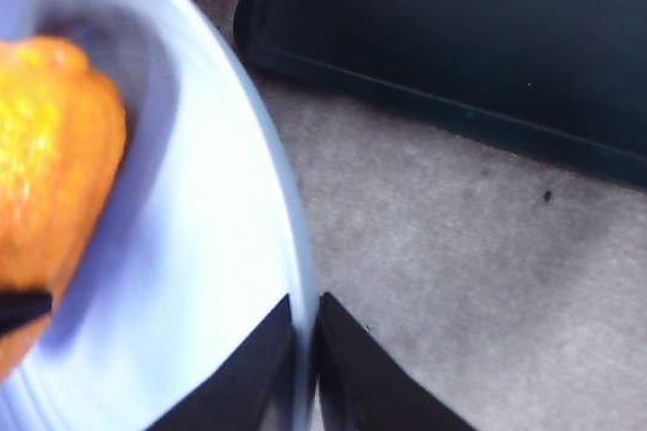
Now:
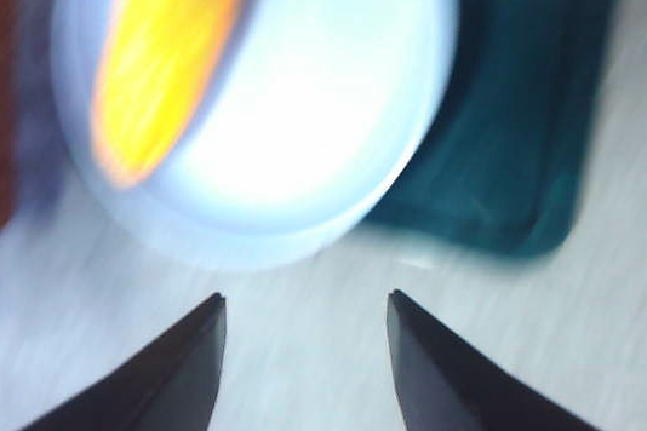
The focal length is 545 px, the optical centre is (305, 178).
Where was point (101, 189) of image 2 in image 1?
hidden
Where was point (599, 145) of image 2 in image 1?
out of view
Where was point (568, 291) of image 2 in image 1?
out of view
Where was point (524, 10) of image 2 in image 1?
out of view
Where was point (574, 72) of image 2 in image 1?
out of view
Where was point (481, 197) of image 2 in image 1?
out of view
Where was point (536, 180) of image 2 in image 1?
out of view
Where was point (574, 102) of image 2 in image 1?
out of view
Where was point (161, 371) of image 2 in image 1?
on the gripper
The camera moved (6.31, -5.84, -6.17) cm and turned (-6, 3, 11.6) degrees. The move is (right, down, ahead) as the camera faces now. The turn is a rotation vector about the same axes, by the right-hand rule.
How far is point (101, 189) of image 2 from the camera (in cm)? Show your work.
In image 1: hidden, so can't triangulate
Estimated depth ~ 33.4 cm
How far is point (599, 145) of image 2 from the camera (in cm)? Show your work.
In image 1: out of view, so can't triangulate
Estimated depth ~ 21.2 cm
